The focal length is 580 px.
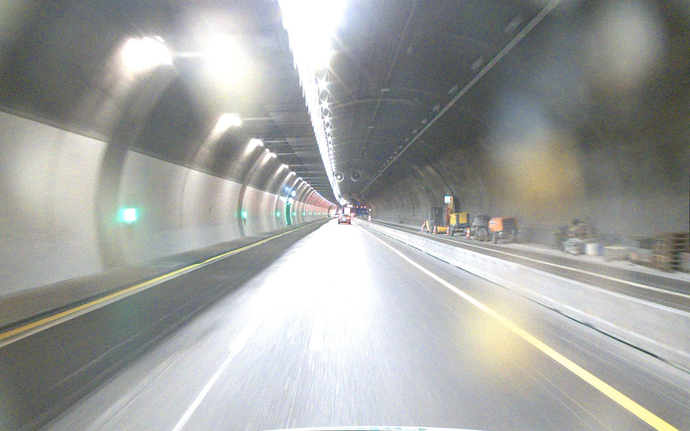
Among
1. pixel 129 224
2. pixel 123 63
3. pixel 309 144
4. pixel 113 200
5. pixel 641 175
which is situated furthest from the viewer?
pixel 309 144

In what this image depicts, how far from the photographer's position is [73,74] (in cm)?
1116

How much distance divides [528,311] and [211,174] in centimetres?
1876

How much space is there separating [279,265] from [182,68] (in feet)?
19.1

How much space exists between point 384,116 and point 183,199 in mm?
22394

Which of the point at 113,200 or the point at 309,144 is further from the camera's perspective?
the point at 309,144

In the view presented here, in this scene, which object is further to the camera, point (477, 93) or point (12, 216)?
point (477, 93)

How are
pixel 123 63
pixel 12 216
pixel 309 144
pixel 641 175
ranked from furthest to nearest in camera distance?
pixel 309 144 → pixel 641 175 → pixel 123 63 → pixel 12 216

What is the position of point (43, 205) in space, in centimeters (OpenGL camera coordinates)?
(-611, 12, -1154)

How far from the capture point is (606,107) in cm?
2057

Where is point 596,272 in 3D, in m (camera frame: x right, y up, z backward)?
(6.65, -1.56, -15.72)

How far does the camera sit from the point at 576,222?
23373 millimetres

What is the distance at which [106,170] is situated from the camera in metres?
14.6

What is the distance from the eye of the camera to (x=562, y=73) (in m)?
20.9

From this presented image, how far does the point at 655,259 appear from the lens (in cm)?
1715

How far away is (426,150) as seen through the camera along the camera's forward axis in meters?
50.1

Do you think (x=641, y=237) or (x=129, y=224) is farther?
(x=641, y=237)

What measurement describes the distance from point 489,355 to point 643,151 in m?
16.5

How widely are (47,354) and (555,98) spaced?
2125 centimetres

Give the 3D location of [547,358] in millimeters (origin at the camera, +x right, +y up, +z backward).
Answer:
(2156, -1523, -6342)

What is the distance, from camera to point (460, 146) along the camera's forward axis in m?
40.4

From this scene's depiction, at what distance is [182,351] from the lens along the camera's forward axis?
6394 millimetres

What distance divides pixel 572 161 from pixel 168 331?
22.6m
